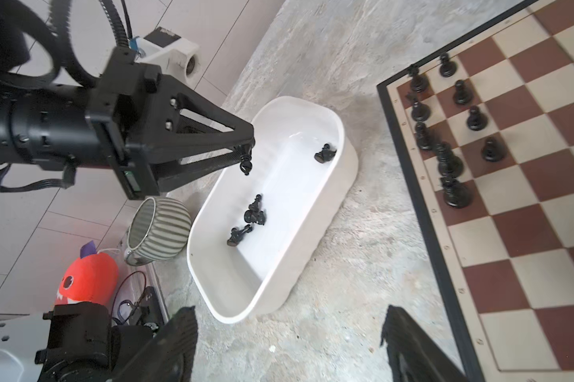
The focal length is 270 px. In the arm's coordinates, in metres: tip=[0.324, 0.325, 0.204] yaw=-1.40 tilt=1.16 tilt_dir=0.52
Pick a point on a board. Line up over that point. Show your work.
Board: at (557, 263)
Spot straight below the gripper: (420, 338)
Gap right in the image ≈ 0.099 m
Gap up in the image ≈ 0.038 m
Image right, in the arm's axes = (cos(yaw), sin(yaw)) = (cos(-1.40), sin(-1.40)) = (0.170, -0.985)
Image up, in the arm's axes = (-sin(yaw), cos(yaw)) = (0.985, 0.170)
Move = gap right × image right + gap up × image up = 0.099 × (0.170, -0.985) + 0.038 × (0.985, 0.170) = (0.054, -0.091) m
Goal = tip + move = (0.324, 0.325) + (0.054, -0.091) = (0.378, 0.234) m
Distance to move = √(0.054² + (-0.091)²) = 0.106 m
Lined up already (within 0.02 m)? 0.106 ≥ 0.02, so no
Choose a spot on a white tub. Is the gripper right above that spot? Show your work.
White tub: at (245, 277)
Spot straight below the gripper: (420, 338)
Gap right in the image ≈ -0.211 m
Gap up in the image ≈ 0.072 m
Image right, in the arm's axes = (cos(yaw), sin(yaw)) = (cos(-1.40), sin(-1.40)) = (0.170, -0.985)
Image up, in the arm's axes = (-sin(yaw), cos(yaw)) = (0.985, 0.170)
Move = gap right × image right + gap up × image up = -0.211 × (0.170, -0.985) + 0.072 × (0.985, 0.170) = (0.035, 0.220) m
Goal = tip + move = (0.324, 0.325) + (0.035, 0.220) = (0.359, 0.545) m
Distance to move = √(0.035² + 0.220²) = 0.223 m
Lined up (within 0.02 m)? 0.223 ≥ 0.02, so no
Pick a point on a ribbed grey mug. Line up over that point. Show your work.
Ribbed grey mug: at (161, 225)
Spot straight below the gripper: (420, 338)
Gap right in the image ≈ -0.348 m
Gap up in the image ≈ 0.157 m
Image right, in the arm's axes = (cos(yaw), sin(yaw)) = (cos(-1.40), sin(-1.40)) = (0.170, -0.985)
Image up, in the arm's axes = (-sin(yaw), cos(yaw)) = (0.985, 0.170)
Move = gap right × image right + gap up × image up = -0.348 × (0.170, -0.985) + 0.157 × (0.985, 0.170) = (0.095, 0.369) m
Goal = tip + move = (0.324, 0.325) + (0.095, 0.369) = (0.419, 0.694) m
Distance to move = √(0.095² + 0.369²) = 0.381 m
Lined up already (within 0.02 m)? 0.381 ≥ 0.02, so no
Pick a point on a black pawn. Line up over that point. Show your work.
Black pawn: at (478, 119)
Spot straight below the gripper: (420, 338)
Gap right in the image ≈ 0.092 m
Gap up in the image ≈ 0.151 m
Image right, in the arm's axes = (cos(yaw), sin(yaw)) = (cos(-1.40), sin(-1.40)) = (0.170, -0.985)
Image up, in the arm's axes = (-sin(yaw), cos(yaw)) = (0.985, 0.170)
Move = gap right × image right + gap up × image up = 0.092 × (0.170, -0.985) + 0.151 × (0.985, 0.170) = (0.164, -0.065) m
Goal = tip + move = (0.324, 0.325) + (0.164, -0.065) = (0.488, 0.260) m
Distance to move = √(0.164² + (-0.065)²) = 0.176 m
Lined up already (within 0.02 m)? 0.176 ≥ 0.02, so no
